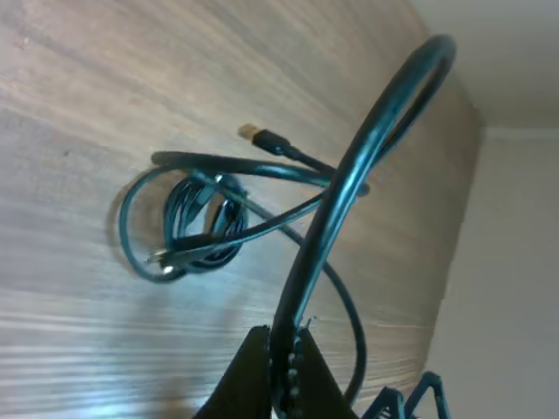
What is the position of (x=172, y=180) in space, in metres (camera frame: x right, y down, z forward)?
(-0.100, -0.027, 0.364)

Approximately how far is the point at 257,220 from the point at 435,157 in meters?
0.464

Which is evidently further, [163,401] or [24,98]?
[163,401]

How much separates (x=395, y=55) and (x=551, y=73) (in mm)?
306

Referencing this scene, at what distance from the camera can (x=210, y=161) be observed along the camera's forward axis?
368 mm

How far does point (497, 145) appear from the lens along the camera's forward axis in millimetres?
914

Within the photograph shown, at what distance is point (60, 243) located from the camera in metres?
0.302

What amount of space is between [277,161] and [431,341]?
0.670 m

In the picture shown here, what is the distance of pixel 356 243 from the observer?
0.603 meters

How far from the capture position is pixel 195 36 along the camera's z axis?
358 millimetres

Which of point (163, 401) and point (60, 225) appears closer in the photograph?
point (60, 225)

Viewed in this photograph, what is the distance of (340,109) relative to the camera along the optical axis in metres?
0.525

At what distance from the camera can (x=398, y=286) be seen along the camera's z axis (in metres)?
0.726

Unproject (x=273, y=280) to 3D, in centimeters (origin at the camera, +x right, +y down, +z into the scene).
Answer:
(-0.7, 8.8, 48.2)

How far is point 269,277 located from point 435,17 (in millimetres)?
498

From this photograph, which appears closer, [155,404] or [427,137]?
[155,404]

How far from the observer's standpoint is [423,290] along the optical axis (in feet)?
2.657
